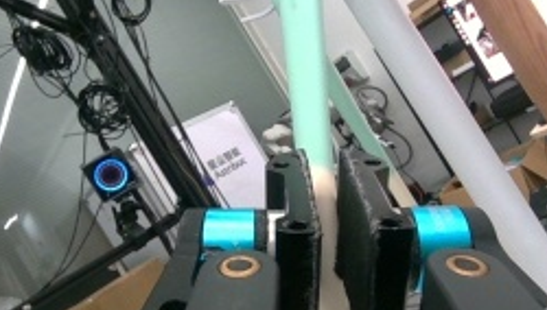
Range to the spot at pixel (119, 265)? Approximately 2.32 m
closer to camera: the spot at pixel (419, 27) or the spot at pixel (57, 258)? The spot at pixel (57, 258)
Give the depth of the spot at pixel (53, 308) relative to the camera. Approximately 2.07 m
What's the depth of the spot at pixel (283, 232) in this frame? Approximately 0.08 m
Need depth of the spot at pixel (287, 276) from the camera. Approximately 0.08 m
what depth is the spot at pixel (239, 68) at Approximately 3.78 m
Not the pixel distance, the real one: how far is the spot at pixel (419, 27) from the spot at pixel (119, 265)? Approximately 2.31 m
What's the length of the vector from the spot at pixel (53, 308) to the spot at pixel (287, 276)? Approximately 2.31 m
